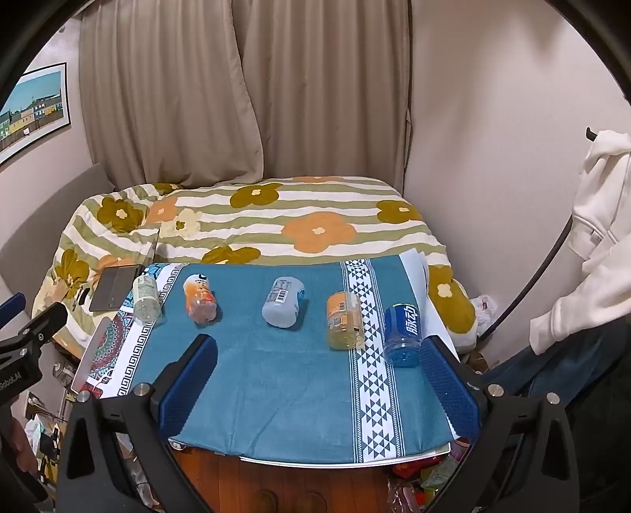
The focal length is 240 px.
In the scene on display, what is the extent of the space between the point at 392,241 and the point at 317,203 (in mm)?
427

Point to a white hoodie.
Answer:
[600, 221]

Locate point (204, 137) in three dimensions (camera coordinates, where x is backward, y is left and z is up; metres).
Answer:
(-1.215, 0.690, 0.813)

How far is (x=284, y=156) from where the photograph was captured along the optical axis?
1.416 meters

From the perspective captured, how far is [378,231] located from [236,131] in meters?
1.007

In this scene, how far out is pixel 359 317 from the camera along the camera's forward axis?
1.224 ft

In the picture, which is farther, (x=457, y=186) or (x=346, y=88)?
(x=346, y=88)

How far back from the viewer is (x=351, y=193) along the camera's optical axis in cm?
121.0

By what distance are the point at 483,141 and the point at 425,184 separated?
0.515 m

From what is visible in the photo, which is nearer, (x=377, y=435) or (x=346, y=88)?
(x=377, y=435)

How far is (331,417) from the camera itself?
301mm

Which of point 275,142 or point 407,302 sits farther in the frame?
point 275,142

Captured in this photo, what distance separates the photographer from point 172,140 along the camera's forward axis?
1.214 m

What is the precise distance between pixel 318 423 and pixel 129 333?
423 mm

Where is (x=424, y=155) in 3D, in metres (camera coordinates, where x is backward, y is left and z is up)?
(-1.145, -0.598, 0.633)

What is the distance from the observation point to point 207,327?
419 mm

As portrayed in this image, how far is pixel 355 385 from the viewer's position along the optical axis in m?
0.339

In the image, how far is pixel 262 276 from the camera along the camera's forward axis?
0.522m
